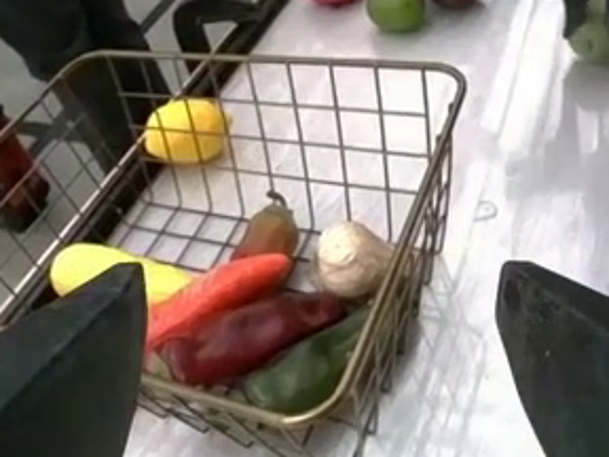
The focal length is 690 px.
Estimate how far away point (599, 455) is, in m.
0.08
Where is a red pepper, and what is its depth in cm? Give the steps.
Pixel: (254, 331)
Opposite edges: (241, 308), (267, 361)
Apparent span = √((267 - 241)² + (361 - 308)²) = 59 px
Actual span ≈ 3.1 cm
Depth = focal length · actual span / apparent span = 690 · 3.1 / 59 = 36.3 cm
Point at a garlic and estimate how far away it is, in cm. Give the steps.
Pixel: (352, 257)
Opposite edges: (333, 293), (366, 227)
Apparent span = √((366 - 333)² + (293 - 227)²) = 74 px
Actual span ≈ 4.5 cm
Depth = focal length · actual span / apparent span = 690 · 4.5 / 74 = 42.0 cm
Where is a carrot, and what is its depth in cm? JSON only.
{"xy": [235, 284], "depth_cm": 39.0}
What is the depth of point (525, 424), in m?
0.35
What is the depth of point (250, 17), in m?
0.69
